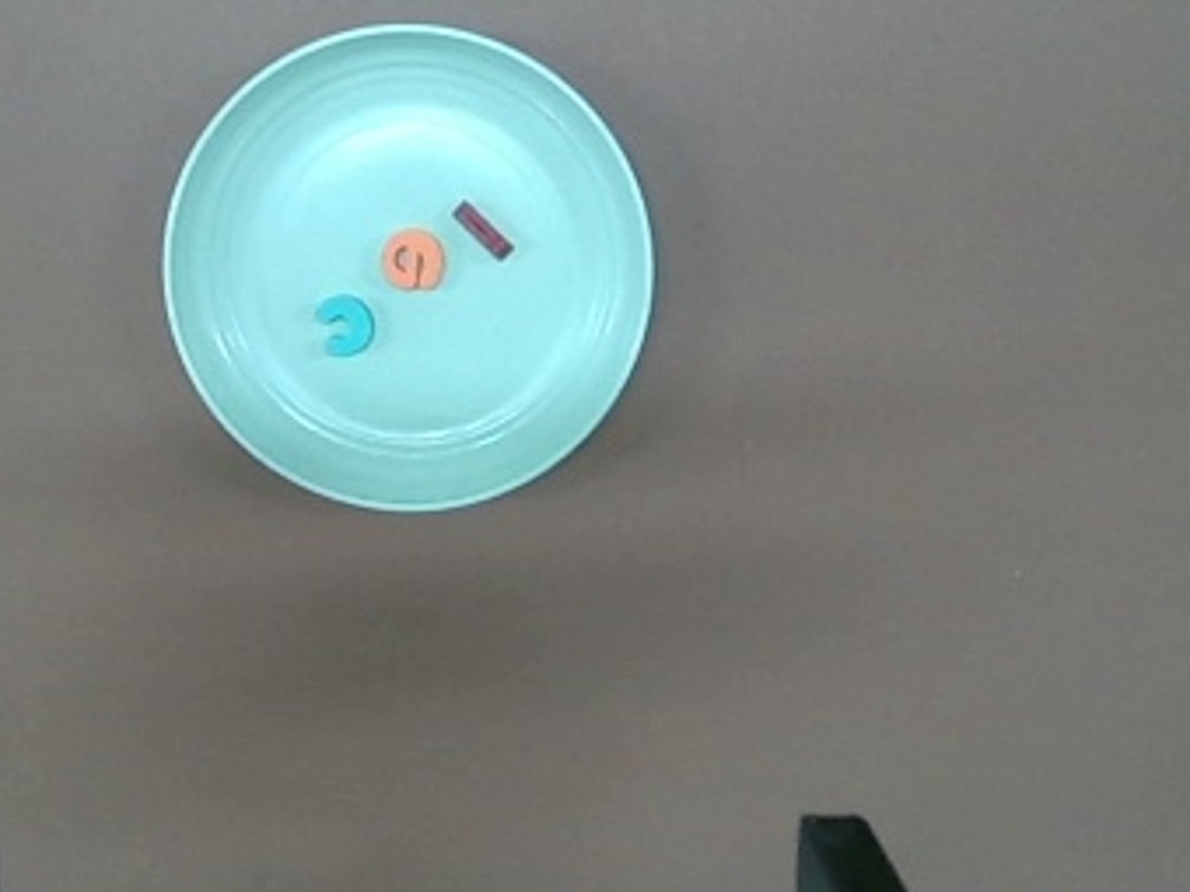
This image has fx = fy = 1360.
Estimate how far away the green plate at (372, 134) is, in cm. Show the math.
Physical span ≈ 19.6 cm
Edges: (166, 267), (652, 267)
Span in pixels = 652 - 166 = 486 px
Distance = focal length * physical span / span in pixels = 1360 * 19.6 / 486 = 54.8 cm
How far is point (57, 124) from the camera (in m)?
0.563
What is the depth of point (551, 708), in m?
0.606
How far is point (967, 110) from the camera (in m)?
0.565
